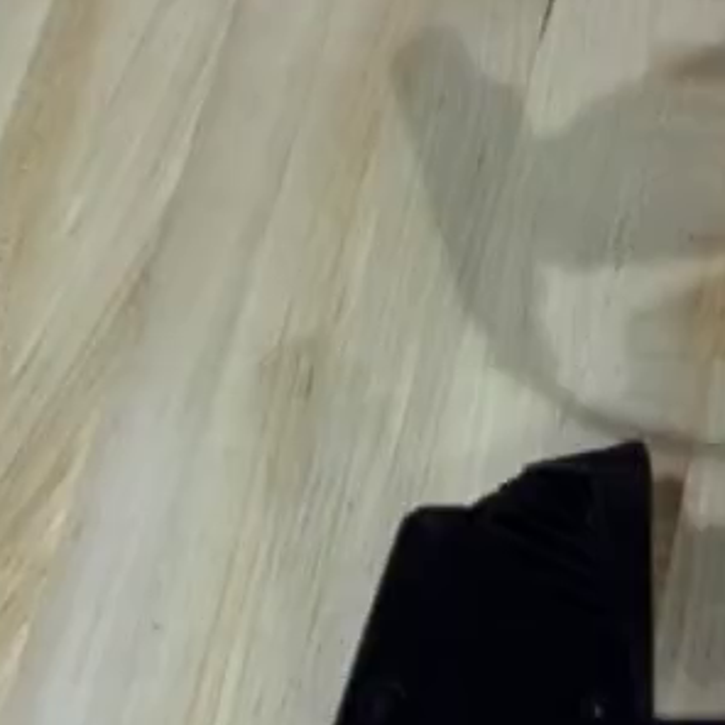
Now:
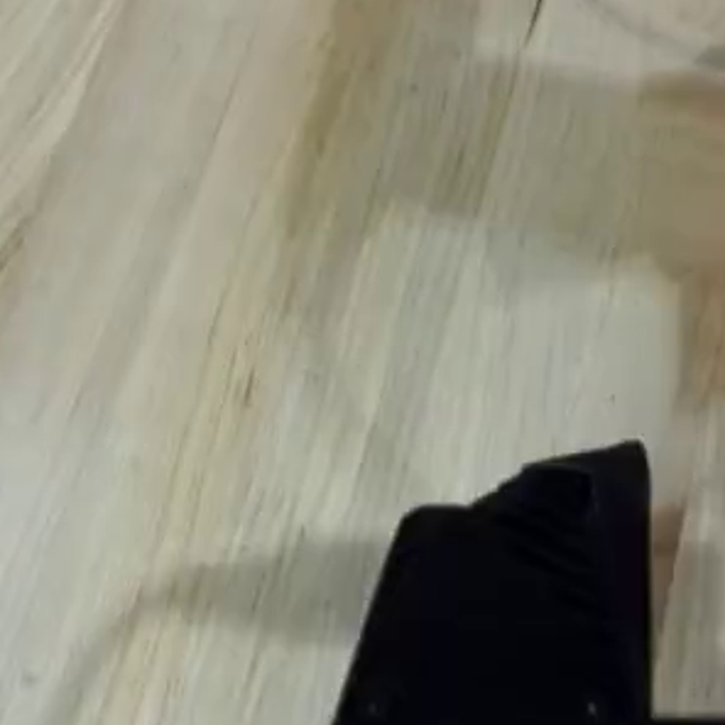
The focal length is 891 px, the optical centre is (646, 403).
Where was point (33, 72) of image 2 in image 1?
[154, 138]
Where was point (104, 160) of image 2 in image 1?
[203, 203]
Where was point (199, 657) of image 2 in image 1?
[274, 610]
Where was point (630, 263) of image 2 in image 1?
[635, 238]
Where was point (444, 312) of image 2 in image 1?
[466, 302]
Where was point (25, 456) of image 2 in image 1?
[151, 449]
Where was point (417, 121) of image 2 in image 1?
[444, 131]
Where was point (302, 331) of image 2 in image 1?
[350, 331]
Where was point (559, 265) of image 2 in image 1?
[568, 248]
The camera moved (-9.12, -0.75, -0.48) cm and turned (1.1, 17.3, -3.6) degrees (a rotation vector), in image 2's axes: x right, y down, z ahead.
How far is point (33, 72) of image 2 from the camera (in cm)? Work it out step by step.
Same point in image 1: (154, 138)
Lens distortion: small
Without the rotation = (154, 138) rotated by (-1.1, -17.3, 3.6) degrees = (-253, 43)
Parallax in x = -253 - 33 = -286 px
Pixels from centre = -253 - 646 = -899 px
Depth = (focal length · move right - pixels from centre · move ahead) / parallax = (891 · (-9.12) - (-899) · (-0.48)) / (-286) = (-8125.92 - 431.52) / (-286) = -8557.44 / (-286) = 29.9 cm
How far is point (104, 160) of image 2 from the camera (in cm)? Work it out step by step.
Same point in image 1: (203, 203)
Lens distortion: small
Without the rotation = (203, 203) rotated by (-1.1, -17.3, 3.6) degrees = (-184, 133)
Parallax in x = -184 - 104 = -288 px
Pixels from centre = -184 - 646 = -830 px
Depth = (focal length · move right - pixels from centre · move ahead) / parallax = (891 · (-9.12) - (-830) · (-0.48)) / (-288) = (-8125.92 - 398.4) / (-288) = -8524.32 / (-288) = 29.6 cm
